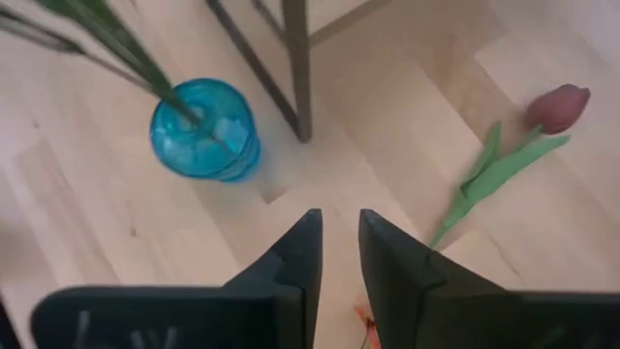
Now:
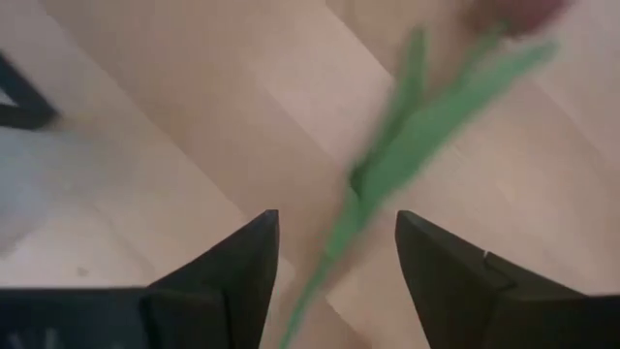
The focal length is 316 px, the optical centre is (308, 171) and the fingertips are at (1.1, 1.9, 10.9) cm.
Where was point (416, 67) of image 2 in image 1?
[495, 141]
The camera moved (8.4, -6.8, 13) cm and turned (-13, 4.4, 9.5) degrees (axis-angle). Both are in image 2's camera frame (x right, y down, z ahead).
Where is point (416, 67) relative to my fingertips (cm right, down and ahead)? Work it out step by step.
In image 1: (495, 141)
Lens distortion: too large to triangulate
Depth by eye: about 13.9 cm
Right of the camera = (x - centre x) * depth / focal length = (416 - 308) * 13.9 / 316 = 4.8 cm
Down from the camera = (y - centre y) * depth / focal length = (67 - 171) * 13.9 / 316 = -4.6 cm
Offset = (right, down, depth) - fingertips = (4.8, -4.6, 13.9) - (1.1, 1.9, 10.9) = (3.7, -6.5, 3.0) cm
Is that point where the fingertips would close? no
